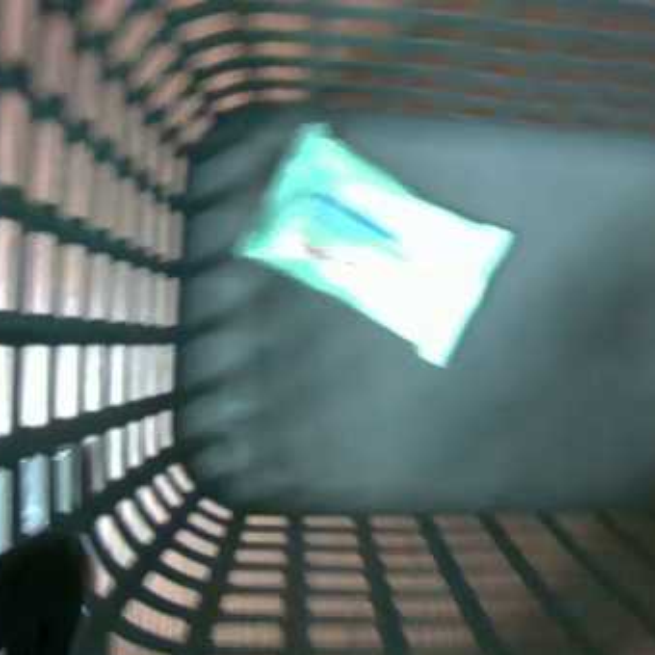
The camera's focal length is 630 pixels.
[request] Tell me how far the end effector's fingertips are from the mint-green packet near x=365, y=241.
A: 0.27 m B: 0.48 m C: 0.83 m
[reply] A: 0.27 m
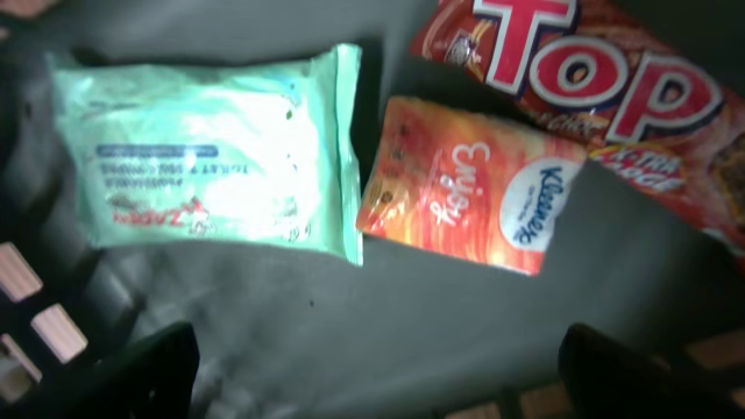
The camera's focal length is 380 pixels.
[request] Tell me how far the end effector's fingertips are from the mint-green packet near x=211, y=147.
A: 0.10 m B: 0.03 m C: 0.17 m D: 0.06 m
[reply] A: 0.10 m
